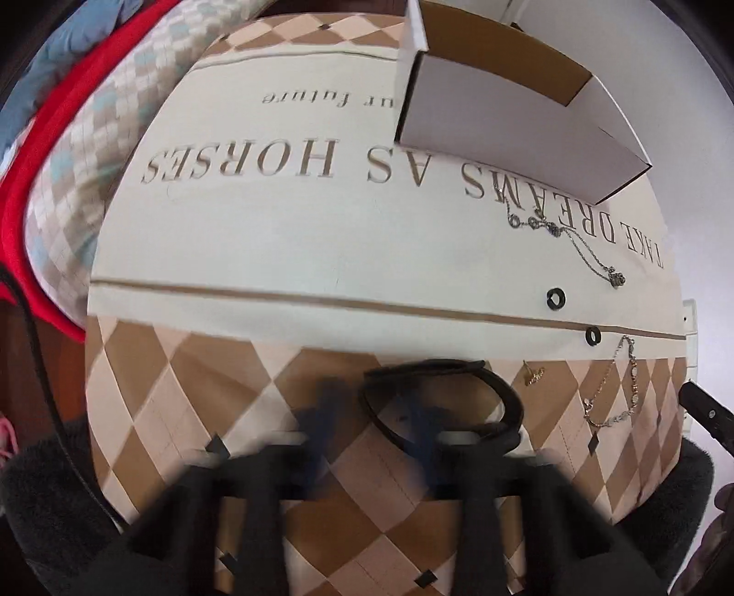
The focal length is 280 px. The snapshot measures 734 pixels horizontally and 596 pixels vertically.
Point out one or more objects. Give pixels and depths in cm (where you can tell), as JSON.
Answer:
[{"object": "tiny gold earring", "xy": [534, 376], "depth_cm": 13.9}, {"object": "black leather band", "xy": [440, 399]}]

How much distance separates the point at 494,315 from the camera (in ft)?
0.477

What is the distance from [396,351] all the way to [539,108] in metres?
0.159

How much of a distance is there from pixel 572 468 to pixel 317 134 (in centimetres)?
28.6

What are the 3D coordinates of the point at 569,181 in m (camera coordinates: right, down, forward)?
(0.149, -0.097, 0.154)

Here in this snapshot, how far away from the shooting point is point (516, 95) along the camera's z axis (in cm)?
10.1

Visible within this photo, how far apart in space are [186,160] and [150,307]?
11.6 centimetres

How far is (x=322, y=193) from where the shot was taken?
155mm

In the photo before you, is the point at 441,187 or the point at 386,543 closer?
the point at 386,543

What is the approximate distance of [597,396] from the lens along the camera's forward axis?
5.45 inches

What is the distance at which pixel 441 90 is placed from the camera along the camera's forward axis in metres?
0.111

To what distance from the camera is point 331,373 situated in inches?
5.29

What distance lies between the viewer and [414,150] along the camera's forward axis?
0.529 feet

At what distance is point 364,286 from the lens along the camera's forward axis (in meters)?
0.145

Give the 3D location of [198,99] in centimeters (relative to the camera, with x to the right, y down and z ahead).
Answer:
(-16.6, -20.5, 17.6)

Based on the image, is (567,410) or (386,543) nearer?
(386,543)

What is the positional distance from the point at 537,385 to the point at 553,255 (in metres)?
0.086
